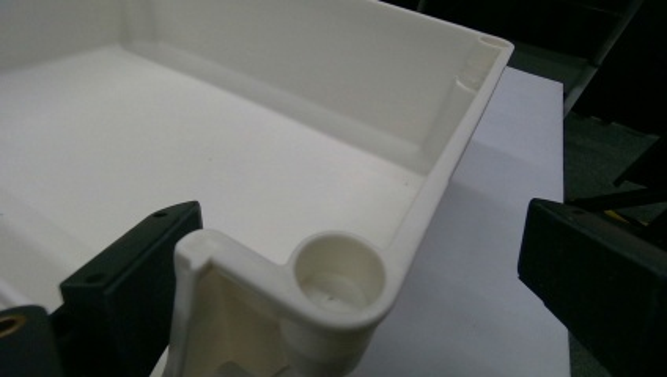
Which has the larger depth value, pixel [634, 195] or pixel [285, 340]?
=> Pixel [634, 195], it's more distant.
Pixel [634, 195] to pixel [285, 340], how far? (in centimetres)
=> approx 141.3 centimeters
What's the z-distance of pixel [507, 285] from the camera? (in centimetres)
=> It's roughly 16.5 centimeters from the lens.
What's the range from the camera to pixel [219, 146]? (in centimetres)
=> Around 20.7 centimeters.
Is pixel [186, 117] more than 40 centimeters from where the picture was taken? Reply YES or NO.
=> NO
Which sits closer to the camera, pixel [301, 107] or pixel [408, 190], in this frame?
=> Pixel [408, 190], it seems.
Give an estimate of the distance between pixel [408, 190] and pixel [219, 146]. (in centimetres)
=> roughly 11.6 centimeters
